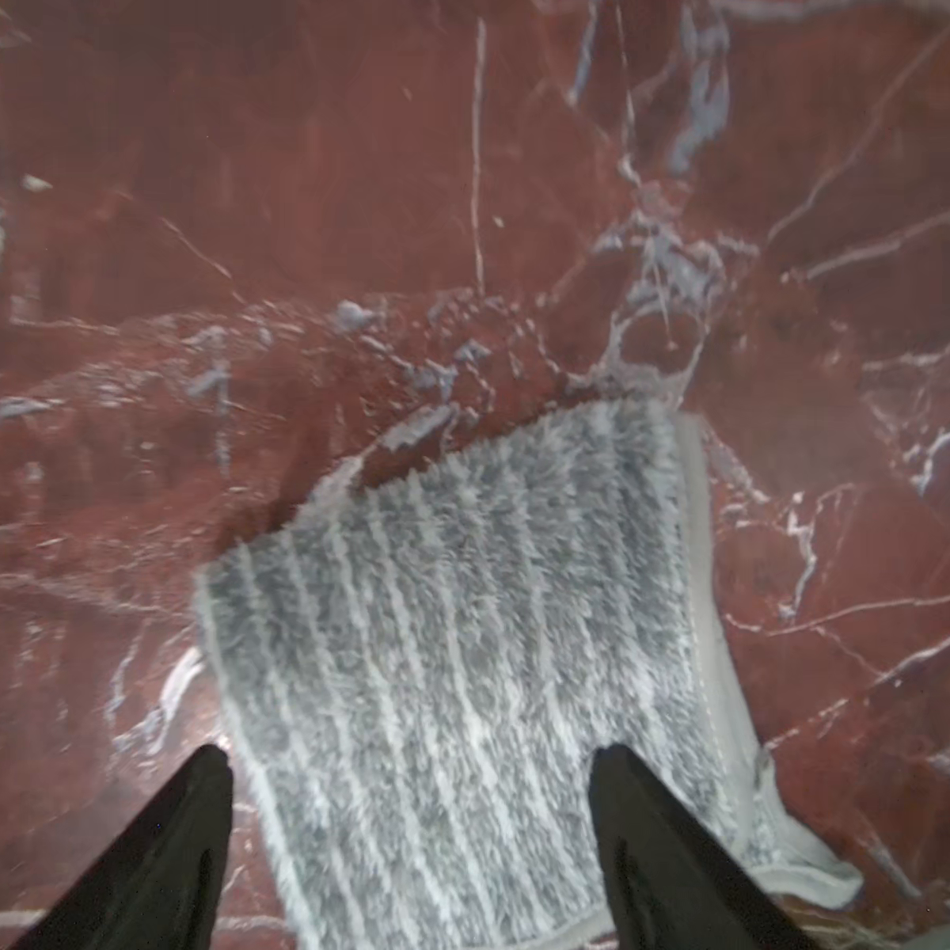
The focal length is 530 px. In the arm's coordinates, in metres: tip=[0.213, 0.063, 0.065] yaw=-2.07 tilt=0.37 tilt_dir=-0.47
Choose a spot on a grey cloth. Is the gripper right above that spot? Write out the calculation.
Grey cloth: at (454, 640)
Where the gripper would land: (415, 664)
Offset right in the picture ≈ 0.010 m
Offset up in the picture ≈ 0.005 m
Picture right, in the arm's axes = (cos(yaw), sin(yaw)) = (cos(-2.07), sin(-2.07)) = (-0.479, -0.878)
Picture up, in the arm's axes = (-sin(yaw), cos(yaw)) = (0.878, -0.479)
Move = offset right * picture right + offset up * picture up = 0.010 * (-0.479, -0.878) + 0.005 * (0.878, -0.479) = (0.000, -0.011) m
Goal = tip + move = (0.213, 0.063) + (0.000, -0.011) = (0.213, 0.052) m
Length of the move = sqrt(0.000^2 + (-0.011)^2) = 0.011 m
Lined up (within 0.02 m)? 0.011 < 0.02, so yes
